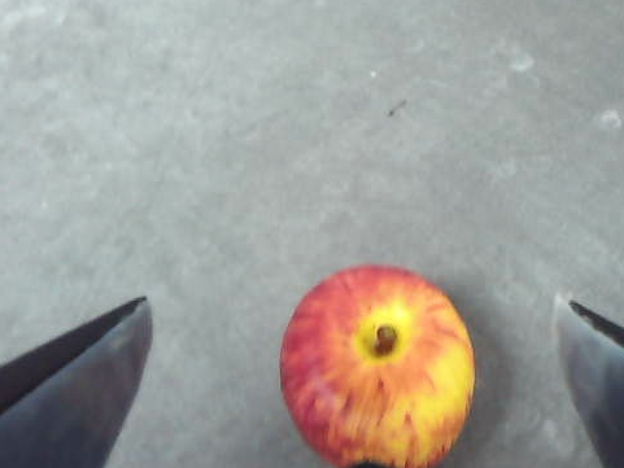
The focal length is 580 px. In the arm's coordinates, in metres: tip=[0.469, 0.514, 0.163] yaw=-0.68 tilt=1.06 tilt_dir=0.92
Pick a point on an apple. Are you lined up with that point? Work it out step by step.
Apple: pixel (378, 364)
Spot straight below the gripper: (365, 418)
Error right in the image ≈ 0.004 m
Error up in the image ≈ 0.016 m
Image right, in the arm's axes = (cos(yaw), sin(yaw)) = (cos(-0.68), sin(-0.68)) = (0.778, -0.629)
Image up, in the arm's axes = (-sin(yaw), cos(yaw)) = (0.629, 0.778)
Move = error right × image right + error up × image up = 0.004 × (0.778, -0.629) + 0.016 × (0.629, 0.778) = (0.013, 0.010) m
New position = tip + move = (0.469, 0.514) + (0.013, 0.010) = (0.482, 0.524) m
Length of the move = √(0.013² + 0.010²) = 0.016 m
Lined up (within 0.02 m)? 0.016 < 0.02, so yes
